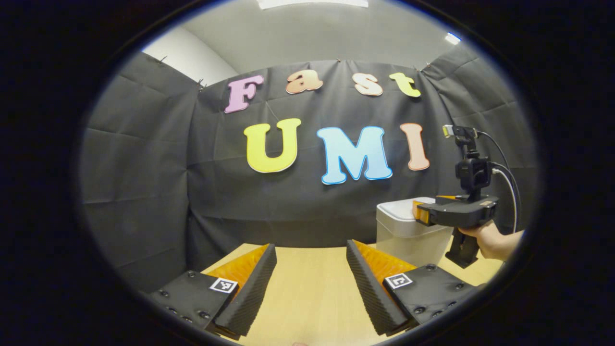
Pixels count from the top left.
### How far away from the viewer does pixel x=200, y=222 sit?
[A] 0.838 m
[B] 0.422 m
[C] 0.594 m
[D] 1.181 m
A

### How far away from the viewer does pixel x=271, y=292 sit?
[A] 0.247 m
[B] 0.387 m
B

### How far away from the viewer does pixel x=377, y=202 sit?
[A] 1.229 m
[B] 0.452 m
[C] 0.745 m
C

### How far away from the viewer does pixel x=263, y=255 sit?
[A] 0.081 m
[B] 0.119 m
B

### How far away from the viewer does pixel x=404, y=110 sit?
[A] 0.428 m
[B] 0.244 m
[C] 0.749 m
C

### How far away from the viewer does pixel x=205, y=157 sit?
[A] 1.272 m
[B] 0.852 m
B

